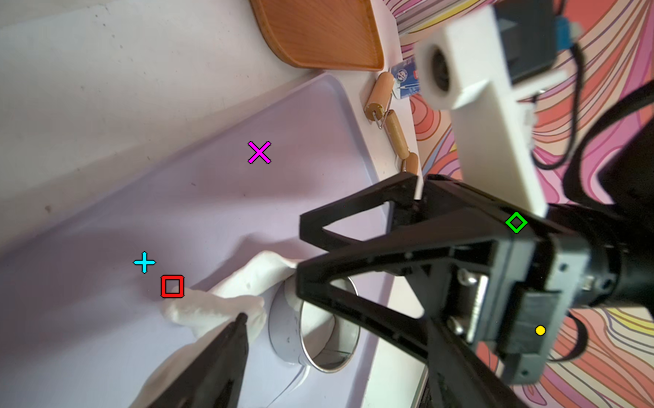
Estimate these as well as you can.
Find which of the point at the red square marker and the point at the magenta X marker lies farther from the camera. point at the magenta X marker
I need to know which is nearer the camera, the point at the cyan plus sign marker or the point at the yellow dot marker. point at the yellow dot marker
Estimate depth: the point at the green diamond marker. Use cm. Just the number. 10
